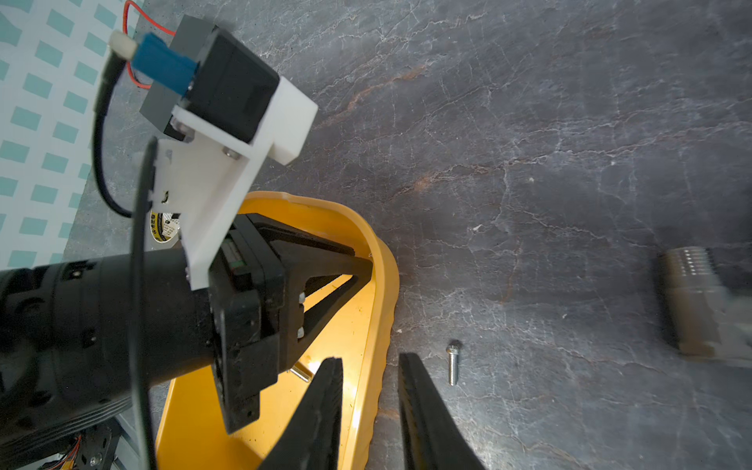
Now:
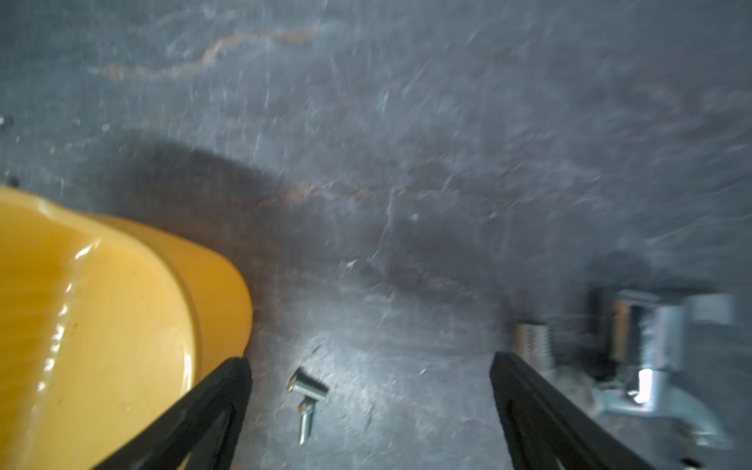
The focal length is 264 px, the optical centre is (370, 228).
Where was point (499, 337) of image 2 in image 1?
[647, 275]
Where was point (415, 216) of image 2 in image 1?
[531, 179]
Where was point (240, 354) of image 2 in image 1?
[395, 303]
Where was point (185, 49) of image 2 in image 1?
[336, 105]
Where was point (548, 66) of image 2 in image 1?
[644, 28]
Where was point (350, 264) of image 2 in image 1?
[476, 228]
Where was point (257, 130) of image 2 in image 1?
[389, 143]
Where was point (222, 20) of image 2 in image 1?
[359, 80]
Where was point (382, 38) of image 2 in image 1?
[480, 55]
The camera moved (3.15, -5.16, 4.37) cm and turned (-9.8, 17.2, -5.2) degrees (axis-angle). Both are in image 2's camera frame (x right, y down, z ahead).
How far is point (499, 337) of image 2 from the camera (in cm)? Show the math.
Same point in image 1: (647, 275)
Lens distortion: small
With the camera's turn undone = (647, 275) rotated by (9.8, -17.2, 5.2) degrees = (512, 240)
Shift in y = 240 − 337 = -97 px
Pixels from centre = 240 − 228 = 12 px
Depth = (focal length × move down − pixels from centre × move ahead) / shift = (264 × (-5.16) − 12 × 4.37) / (-97) = (-1362.24 − 52.44) / (-97) = -1414.68 / (-97) = 14.6 cm
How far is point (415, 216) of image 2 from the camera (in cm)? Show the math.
Same point in image 1: (531, 179)
Lens distortion: small
With the camera's turn undone = (531, 179) rotated by (9.8, -17.2, 5.2) degrees = (446, 150)
Shift in y = 150 − 216 = -66 px
Pixels from centre = 150 − 228 = -78 px
Depth = (focal length × move down − pixels from centre × move ahead) / shift = (264 × (-5.16) − (-78) × 4.37) / (-66) = (-1362.24 − (-340.86)) / (-66) = -1021.38 / (-66) = 15.5 cm
